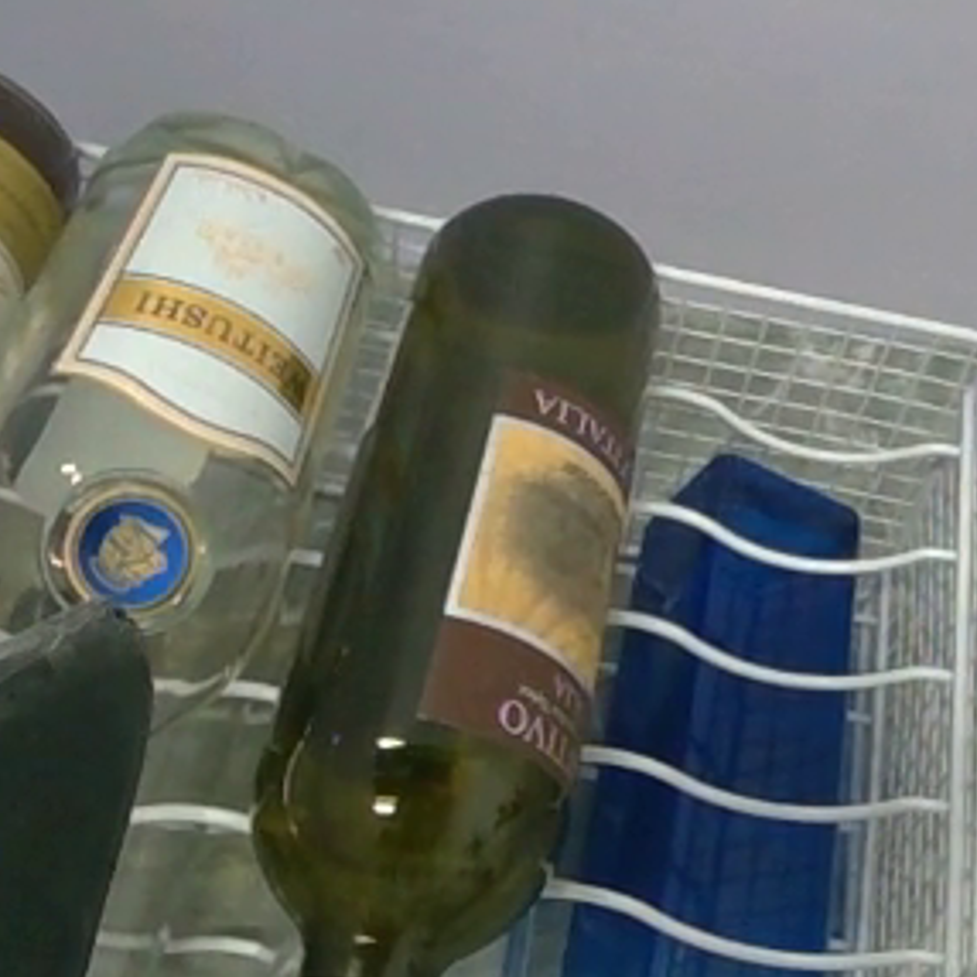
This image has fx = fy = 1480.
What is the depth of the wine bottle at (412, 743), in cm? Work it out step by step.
Real span ≈ 6.8 cm
Opposite edges: (283, 703), (566, 792)
Span in the image = √((566 - 283)² + (792 - 703)²) = 297 px
Depth = focal length × real span / span in the image = 1480 × 6.8 / 297 = 33.9 cm
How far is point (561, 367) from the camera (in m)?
0.391
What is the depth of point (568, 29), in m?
0.564
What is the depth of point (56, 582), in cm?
32.7
